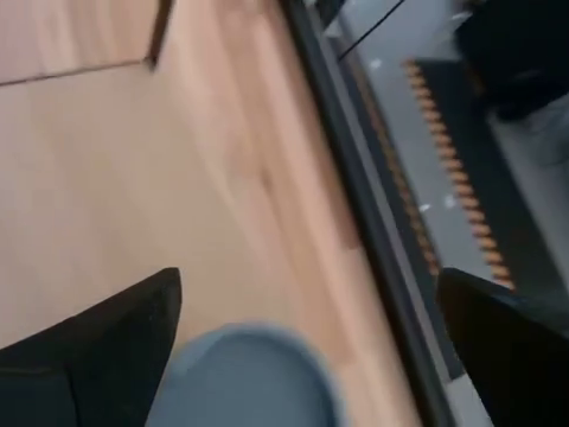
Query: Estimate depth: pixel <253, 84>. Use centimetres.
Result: 32.0 centimetres
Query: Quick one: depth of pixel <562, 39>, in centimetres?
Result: 174.1 centimetres
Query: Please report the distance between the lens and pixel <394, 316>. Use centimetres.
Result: 29.0 centimetres
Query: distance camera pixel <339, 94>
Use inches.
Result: 13.5 inches
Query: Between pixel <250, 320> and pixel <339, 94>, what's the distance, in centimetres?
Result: 22.4 centimetres
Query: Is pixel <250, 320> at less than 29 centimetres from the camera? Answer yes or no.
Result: yes
